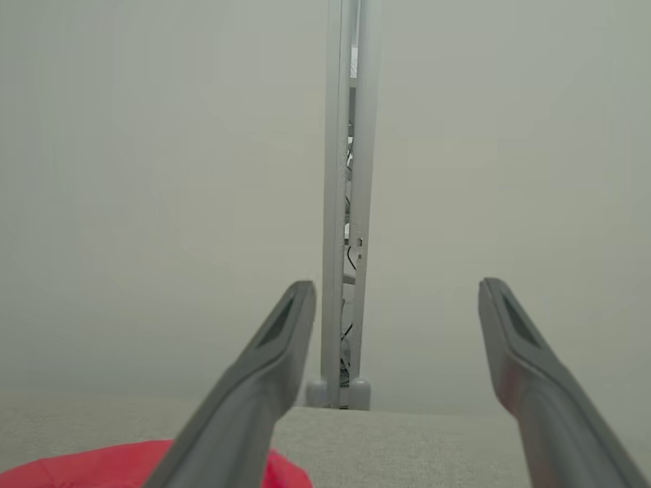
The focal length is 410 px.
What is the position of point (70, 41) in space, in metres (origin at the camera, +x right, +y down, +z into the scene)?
(-0.371, -0.297, 0.658)

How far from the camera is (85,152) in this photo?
0.688 m

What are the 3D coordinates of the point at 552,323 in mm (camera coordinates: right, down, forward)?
(377, 134, 627)

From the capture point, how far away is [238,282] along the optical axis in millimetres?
693

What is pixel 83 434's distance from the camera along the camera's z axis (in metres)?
0.389

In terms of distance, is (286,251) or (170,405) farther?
(286,251)

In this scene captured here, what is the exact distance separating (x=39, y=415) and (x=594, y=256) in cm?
73.8

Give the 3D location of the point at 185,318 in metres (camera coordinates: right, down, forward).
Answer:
(-0.230, 0.126, 0.720)

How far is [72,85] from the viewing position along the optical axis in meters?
0.670

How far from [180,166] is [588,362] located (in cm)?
74.1

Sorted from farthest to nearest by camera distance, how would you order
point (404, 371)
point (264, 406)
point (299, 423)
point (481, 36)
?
point (404, 371) > point (481, 36) > point (299, 423) > point (264, 406)

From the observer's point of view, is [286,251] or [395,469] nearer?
[395,469]

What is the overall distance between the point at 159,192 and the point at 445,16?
50.7 centimetres

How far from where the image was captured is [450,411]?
68.9cm

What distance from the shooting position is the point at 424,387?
69.1 centimetres

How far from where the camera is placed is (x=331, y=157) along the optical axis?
63.3 centimetres

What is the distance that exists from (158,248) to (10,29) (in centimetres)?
38.2

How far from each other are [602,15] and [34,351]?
106.3 centimetres

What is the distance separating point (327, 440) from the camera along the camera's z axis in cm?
37.7

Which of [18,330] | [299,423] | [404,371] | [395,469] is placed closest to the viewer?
[395,469]

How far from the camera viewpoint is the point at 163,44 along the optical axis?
0.638m

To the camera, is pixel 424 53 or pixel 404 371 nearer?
pixel 424 53
